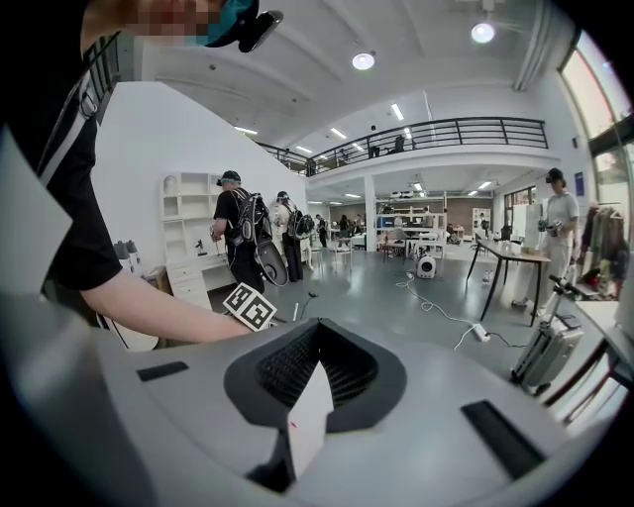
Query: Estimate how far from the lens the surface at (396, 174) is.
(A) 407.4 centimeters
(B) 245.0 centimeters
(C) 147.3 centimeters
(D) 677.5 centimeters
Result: (A) 407.4 centimeters
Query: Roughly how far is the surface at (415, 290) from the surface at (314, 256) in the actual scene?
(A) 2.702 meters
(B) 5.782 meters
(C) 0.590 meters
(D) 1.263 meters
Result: (A) 2.702 meters
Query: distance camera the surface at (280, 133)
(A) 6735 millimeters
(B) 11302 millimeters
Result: (A) 6735 millimeters
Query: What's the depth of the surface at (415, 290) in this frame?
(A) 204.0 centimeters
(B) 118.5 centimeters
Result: (A) 204.0 centimeters
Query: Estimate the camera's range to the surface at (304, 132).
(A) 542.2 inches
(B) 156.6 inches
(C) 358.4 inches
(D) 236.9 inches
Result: (D) 236.9 inches
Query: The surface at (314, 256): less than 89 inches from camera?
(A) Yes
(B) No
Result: (B) No
